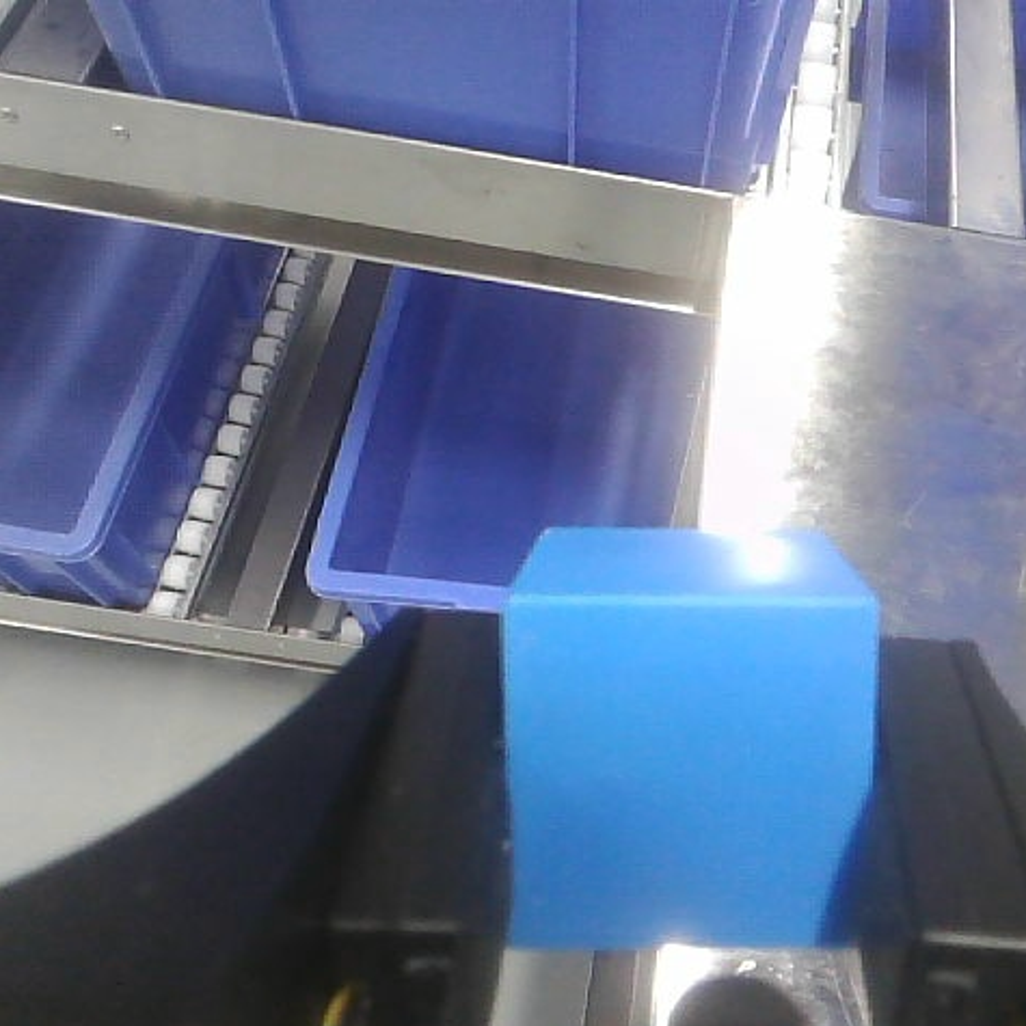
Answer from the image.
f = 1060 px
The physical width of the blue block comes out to 33 millimetres.
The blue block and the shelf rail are 514 millimetres apart.
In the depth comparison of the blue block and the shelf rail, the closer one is the blue block.
